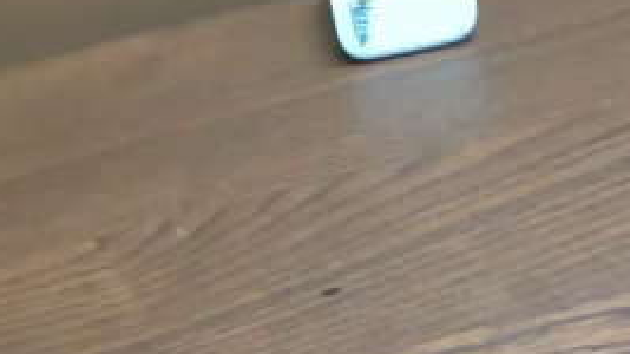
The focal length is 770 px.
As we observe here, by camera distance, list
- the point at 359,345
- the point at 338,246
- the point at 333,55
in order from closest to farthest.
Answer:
1. the point at 359,345
2. the point at 338,246
3. the point at 333,55

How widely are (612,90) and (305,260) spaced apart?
0.641 feet

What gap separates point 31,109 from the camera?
0.544 metres

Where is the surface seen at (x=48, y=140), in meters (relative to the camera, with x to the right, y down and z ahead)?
(-0.180, -0.025, 0.504)

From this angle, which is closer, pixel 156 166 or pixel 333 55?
pixel 156 166

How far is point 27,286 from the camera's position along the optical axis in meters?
0.388

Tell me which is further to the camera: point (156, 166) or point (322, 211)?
point (156, 166)

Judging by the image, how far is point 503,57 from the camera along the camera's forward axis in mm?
473

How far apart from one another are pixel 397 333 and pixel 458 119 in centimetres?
15.3

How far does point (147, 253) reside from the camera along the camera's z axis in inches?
15.45

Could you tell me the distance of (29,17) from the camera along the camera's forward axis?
0.618 m

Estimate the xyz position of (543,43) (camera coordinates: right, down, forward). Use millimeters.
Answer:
(140, -83, 476)

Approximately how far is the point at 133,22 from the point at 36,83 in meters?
0.100

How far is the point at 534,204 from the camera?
0.366 metres

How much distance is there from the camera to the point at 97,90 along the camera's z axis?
1.796 feet

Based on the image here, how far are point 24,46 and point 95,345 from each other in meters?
0.373

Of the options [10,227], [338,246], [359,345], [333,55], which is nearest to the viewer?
[359,345]

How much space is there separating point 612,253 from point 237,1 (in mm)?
394

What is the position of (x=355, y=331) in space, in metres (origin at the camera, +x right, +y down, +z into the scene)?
(0.016, 0.063, 0.327)

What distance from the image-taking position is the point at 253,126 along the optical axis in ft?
1.533

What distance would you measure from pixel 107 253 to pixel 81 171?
0.090m

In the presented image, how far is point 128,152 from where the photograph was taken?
1.553ft

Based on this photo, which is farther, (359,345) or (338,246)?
(338,246)
